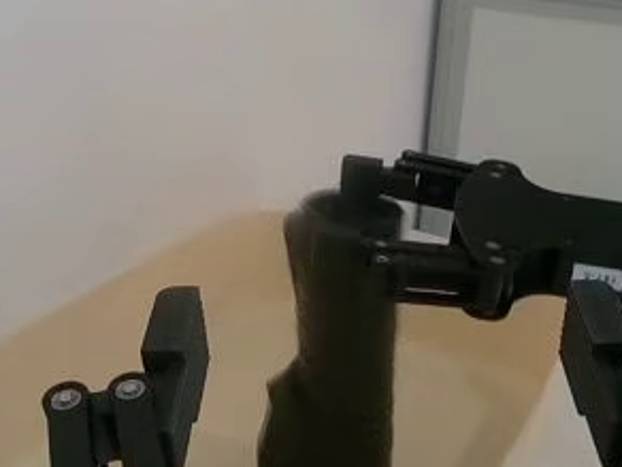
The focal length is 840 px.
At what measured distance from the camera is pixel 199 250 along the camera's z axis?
593mm

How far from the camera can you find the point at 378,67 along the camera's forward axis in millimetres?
797

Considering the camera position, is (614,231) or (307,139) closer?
(614,231)

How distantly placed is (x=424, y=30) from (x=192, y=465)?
55.0 centimetres

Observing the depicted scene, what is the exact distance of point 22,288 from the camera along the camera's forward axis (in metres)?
0.451

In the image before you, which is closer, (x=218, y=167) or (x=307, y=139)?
(x=218, y=167)

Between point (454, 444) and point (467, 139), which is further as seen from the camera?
point (467, 139)

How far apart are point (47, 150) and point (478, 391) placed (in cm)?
33.9

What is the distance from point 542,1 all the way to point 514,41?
0.161 feet

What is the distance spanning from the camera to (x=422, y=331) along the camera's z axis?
649mm

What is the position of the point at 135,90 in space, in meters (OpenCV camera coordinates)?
(-0.102, -0.084, 0.497)

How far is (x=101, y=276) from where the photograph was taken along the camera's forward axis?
507mm

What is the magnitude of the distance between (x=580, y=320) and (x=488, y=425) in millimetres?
414

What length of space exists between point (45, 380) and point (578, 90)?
1.934 ft

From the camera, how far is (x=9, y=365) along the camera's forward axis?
0.449 metres

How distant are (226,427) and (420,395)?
139 mm

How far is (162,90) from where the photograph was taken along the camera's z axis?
51.9cm

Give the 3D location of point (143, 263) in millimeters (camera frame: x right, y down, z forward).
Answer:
(-106, 19, 544)

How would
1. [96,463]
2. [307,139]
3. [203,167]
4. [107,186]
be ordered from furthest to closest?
[307,139] > [203,167] > [107,186] > [96,463]

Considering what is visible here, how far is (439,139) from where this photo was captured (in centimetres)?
91.2

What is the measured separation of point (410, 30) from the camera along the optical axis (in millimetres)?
852

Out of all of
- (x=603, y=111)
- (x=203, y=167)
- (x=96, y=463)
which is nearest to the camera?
(x=96, y=463)

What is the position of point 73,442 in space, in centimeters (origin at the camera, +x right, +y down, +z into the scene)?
(-4.2, 3.7, 15.1)
